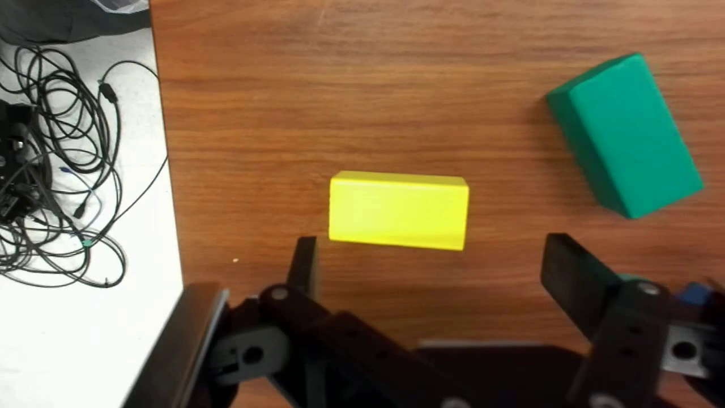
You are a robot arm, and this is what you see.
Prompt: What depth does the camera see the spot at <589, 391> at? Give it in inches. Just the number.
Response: 2.8

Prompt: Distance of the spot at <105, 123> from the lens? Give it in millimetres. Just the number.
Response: 1035

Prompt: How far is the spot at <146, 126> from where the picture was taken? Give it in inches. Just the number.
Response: 40.2

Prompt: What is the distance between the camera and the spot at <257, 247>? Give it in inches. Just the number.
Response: 9.6

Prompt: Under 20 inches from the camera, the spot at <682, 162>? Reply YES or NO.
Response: YES.

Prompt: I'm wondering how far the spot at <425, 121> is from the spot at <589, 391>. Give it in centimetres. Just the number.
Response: 16.1

